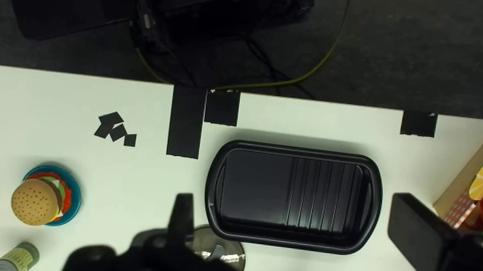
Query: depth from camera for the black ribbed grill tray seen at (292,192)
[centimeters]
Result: 55.6 centimeters
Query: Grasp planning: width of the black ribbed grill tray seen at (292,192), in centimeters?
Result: 15.0 centimeters
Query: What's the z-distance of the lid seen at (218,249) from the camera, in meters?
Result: 0.581 meters
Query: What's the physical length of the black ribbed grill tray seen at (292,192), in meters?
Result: 0.257 meters
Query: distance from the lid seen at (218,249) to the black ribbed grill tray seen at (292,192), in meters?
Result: 0.149 meters
